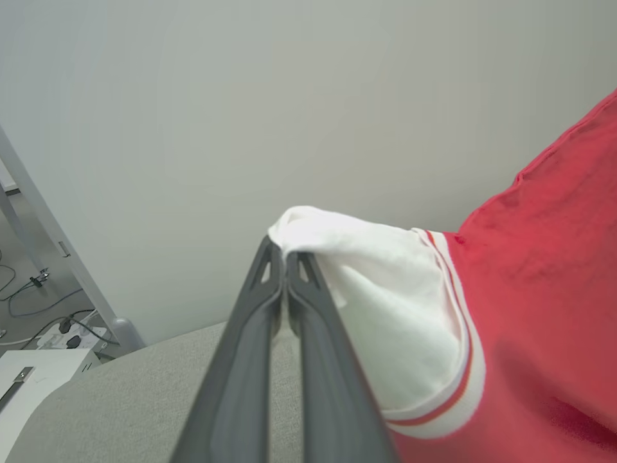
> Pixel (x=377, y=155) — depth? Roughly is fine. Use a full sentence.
The estimated depth of pixel (x=377, y=155) from the camera is 61 centimetres.
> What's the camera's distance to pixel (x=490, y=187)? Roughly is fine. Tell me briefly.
By my estimate, pixel (x=490, y=187) is 72 centimetres from the camera.
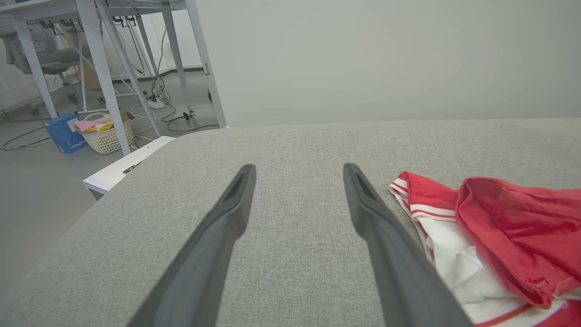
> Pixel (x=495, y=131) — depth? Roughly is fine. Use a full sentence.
The estimated depth of pixel (x=495, y=131) from the camera is 38 centimetres.
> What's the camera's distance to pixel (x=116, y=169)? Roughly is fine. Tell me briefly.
By my estimate, pixel (x=116, y=169) is 76 centimetres from the camera.
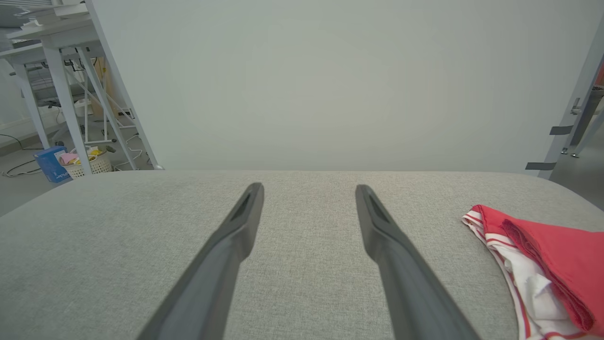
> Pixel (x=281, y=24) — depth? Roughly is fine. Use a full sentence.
The estimated depth of pixel (x=281, y=24) from the camera is 54 centimetres.
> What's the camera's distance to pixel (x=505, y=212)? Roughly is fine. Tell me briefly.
By my estimate, pixel (x=505, y=212) is 31 centimetres from the camera.
